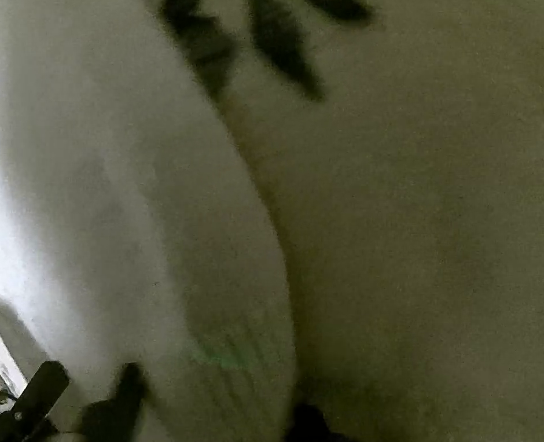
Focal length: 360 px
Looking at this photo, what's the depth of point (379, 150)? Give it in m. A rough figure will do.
0.06
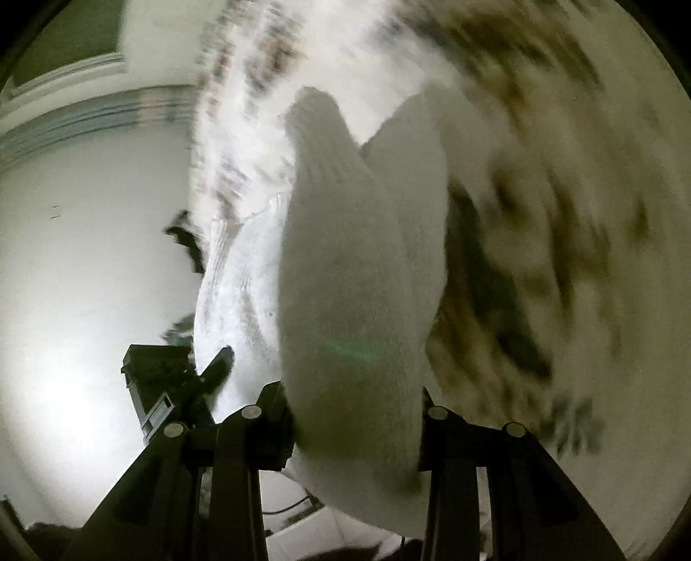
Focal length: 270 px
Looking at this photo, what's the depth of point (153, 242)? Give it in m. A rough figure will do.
1.58
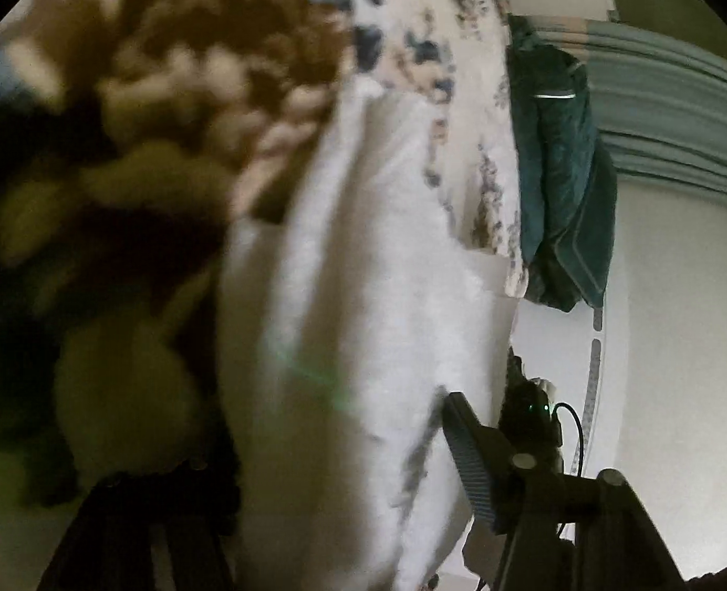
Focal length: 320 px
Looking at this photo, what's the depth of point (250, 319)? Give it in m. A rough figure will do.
0.09
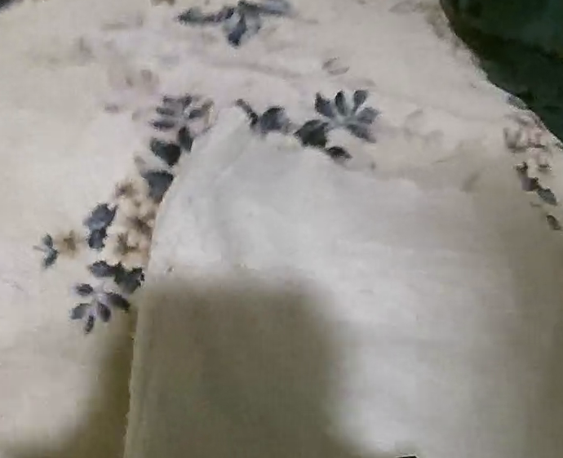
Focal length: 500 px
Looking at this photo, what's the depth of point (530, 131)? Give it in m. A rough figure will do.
0.44
